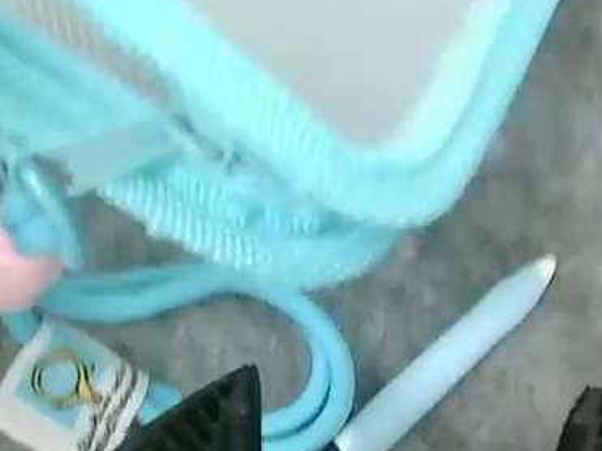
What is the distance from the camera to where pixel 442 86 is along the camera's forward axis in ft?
0.428

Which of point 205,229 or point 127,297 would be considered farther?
point 127,297

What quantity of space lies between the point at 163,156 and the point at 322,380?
0.081 metres

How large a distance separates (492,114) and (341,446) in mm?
87

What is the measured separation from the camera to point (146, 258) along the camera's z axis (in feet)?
0.622

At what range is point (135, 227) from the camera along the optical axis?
19.2 cm

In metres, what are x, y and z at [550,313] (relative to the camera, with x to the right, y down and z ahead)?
(0.066, 0.023, 0.190)

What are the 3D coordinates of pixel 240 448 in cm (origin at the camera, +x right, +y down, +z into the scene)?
(-1.0, 3.6, 11.7)

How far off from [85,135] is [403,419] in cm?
10.6

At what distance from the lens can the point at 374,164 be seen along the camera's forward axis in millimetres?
109

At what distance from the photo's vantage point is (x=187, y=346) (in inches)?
7.19

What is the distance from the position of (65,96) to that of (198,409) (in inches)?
2.08

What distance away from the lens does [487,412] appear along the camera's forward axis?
0.181 meters

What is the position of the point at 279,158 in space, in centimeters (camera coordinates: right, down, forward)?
(-0.3, -0.9, 10.2)

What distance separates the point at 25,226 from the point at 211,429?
0.148 ft

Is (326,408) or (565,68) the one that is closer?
(326,408)

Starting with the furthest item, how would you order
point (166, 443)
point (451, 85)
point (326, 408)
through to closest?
point (326, 408)
point (451, 85)
point (166, 443)

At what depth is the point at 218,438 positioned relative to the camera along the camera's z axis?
0.113 metres

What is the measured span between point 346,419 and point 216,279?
0.154 ft

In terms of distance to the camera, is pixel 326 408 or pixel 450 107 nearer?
pixel 450 107

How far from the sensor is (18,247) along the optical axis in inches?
4.95

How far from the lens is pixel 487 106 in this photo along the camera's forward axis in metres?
0.130

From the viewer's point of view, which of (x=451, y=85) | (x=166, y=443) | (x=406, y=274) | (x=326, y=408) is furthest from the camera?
(x=406, y=274)
